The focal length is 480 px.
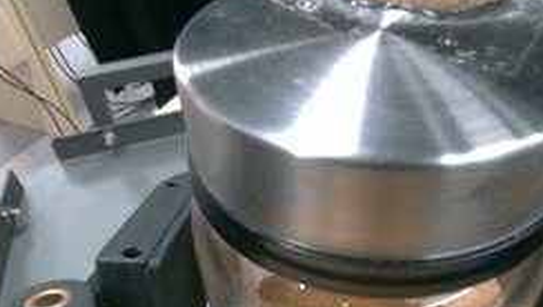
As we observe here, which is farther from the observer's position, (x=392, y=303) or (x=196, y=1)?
(x=196, y=1)

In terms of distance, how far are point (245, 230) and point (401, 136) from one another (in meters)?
0.023

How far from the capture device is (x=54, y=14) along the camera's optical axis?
1.487 metres

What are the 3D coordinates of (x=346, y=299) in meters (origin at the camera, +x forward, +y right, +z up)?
(0.059, 0.009, -0.018)

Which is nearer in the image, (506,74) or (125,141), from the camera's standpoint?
(506,74)

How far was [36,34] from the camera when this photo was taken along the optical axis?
4.762 ft

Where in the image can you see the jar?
(386, 114)

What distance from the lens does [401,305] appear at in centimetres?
5.9

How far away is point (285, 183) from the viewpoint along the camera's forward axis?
5.4cm

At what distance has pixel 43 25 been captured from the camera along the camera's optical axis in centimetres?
146.9

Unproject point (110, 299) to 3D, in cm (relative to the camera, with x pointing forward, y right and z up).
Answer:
(7.3, -2.4, -2.2)

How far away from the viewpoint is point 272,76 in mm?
61

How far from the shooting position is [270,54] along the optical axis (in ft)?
0.214

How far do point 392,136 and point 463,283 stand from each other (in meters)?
0.022

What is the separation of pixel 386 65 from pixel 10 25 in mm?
1535

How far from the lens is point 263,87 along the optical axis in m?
0.060

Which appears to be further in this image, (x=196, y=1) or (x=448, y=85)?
(x=196, y=1)
